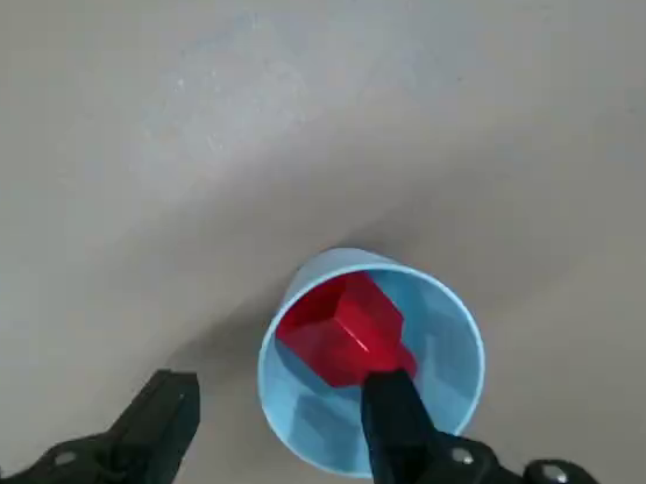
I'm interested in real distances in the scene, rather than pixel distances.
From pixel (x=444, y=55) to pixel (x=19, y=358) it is 25.7 cm.
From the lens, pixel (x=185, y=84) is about 20.7 cm away.
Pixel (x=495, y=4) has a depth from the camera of 21.2 cm.
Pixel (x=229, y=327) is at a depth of 22.7 cm.
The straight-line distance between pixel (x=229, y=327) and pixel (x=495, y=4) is 20.3 cm.
